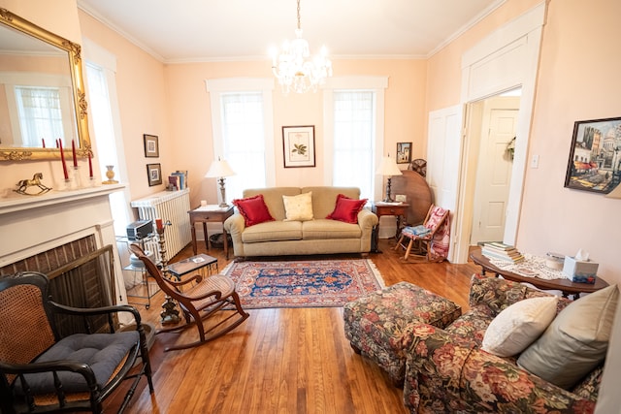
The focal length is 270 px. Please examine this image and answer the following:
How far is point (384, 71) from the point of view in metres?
4.20

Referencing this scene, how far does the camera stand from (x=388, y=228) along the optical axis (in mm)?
4629

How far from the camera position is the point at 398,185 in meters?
4.30

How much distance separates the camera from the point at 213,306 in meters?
2.60

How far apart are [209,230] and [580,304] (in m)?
4.48

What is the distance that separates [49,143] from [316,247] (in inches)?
110

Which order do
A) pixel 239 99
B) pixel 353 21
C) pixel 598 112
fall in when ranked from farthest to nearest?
pixel 239 99
pixel 353 21
pixel 598 112

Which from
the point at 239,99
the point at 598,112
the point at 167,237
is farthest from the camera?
the point at 239,99

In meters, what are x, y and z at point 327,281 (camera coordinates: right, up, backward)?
(0.19, -0.85, -3.08)

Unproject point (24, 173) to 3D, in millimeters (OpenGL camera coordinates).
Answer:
(-1702, 202, -1619)

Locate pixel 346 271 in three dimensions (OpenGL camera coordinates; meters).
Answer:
(0.44, -0.79, -3.32)

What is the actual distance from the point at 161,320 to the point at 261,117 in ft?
10.4

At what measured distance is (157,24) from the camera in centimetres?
303

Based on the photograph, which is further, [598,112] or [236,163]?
[236,163]

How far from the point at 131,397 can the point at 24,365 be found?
58 centimetres

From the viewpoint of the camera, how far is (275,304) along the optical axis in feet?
8.72

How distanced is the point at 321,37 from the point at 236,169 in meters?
2.33

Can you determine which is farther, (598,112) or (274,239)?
(274,239)

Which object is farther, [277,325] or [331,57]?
[331,57]

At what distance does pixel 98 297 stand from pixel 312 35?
3.54 meters

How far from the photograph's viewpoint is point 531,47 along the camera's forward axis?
90.0 inches

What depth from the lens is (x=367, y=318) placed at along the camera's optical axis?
70.1 inches

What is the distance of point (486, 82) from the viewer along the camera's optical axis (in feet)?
9.45
